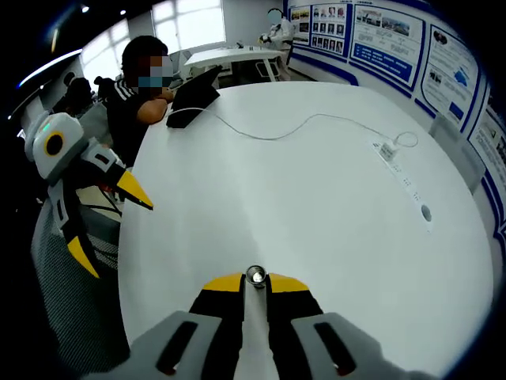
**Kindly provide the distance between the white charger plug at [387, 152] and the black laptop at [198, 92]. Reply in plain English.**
The white charger plug at [387, 152] and the black laptop at [198, 92] sit about 53.0 cm from each other.

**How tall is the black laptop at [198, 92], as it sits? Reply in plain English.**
As it sits, the black laptop at [198, 92] is 9.8 cm tall.

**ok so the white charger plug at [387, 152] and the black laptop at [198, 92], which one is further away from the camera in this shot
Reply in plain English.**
Of the white charger plug at [387, 152] and the black laptop at [198, 92], the more distant from the viewpoint is the black laptop.

